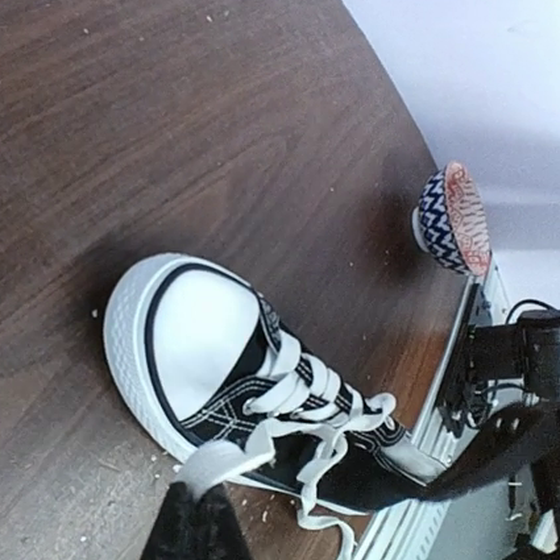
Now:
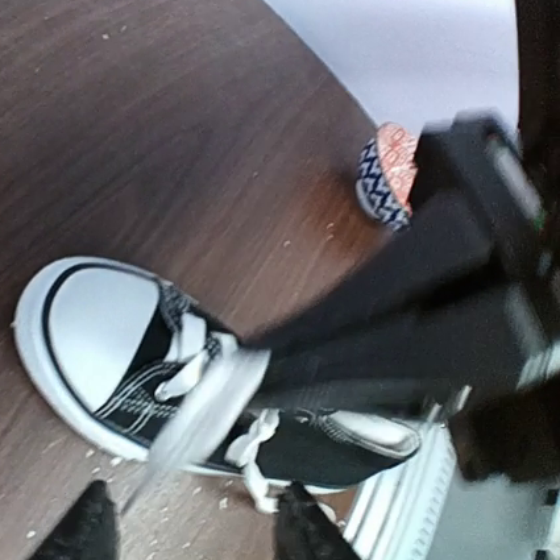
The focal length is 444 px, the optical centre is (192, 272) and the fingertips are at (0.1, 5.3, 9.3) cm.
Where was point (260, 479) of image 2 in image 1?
[313, 499]
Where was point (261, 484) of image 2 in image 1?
[311, 503]
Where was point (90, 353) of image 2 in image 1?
[188, 361]
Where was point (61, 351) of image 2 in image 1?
[158, 353]
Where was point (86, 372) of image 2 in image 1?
[179, 379]
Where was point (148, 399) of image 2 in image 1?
[232, 414]
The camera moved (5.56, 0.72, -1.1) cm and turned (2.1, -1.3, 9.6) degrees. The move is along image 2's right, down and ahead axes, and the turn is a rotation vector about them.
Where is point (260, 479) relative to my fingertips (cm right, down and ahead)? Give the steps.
Match in image 1: (313, 499)
Lens distortion: too large to triangulate
Depth by eye: about 23.2 cm
Right of the camera: about 3.9 cm
Down from the camera: about 11.7 cm
From the fingertips = (right, down, depth) - fingertips = (3.9, 11.7, 23.2) - (0.1, 5.3, 9.3) = (3.8, 6.4, 13.9) cm
If I closed now, would that point be between the fingertips? no
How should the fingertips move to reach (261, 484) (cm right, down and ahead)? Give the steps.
Match in image 1: (311, 503)
Lens distortion: too large to triangulate
Depth by eye: about 23.4 cm
Right of the camera: about 4.0 cm
Down from the camera: about 12.2 cm
From the fingertips = (right, down, depth) - fingertips = (4.0, 12.2, 23.4) - (0.1, 5.3, 9.3) = (3.9, 6.9, 14.1) cm
If I closed now, would that point be between the fingertips? no
